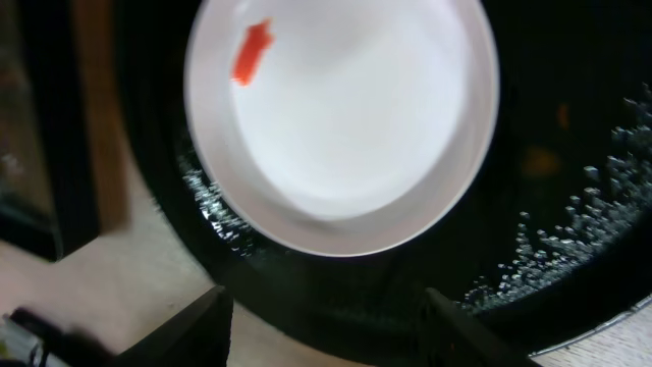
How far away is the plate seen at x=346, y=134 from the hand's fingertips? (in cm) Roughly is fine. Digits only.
13
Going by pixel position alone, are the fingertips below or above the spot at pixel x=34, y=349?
above
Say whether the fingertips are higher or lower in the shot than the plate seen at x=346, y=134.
lower
